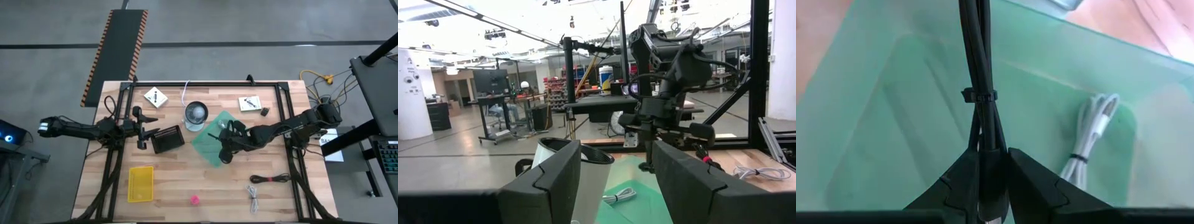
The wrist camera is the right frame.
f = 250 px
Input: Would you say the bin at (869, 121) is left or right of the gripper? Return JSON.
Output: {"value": "left"}
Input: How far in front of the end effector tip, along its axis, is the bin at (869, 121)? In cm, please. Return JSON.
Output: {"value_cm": 9.6}
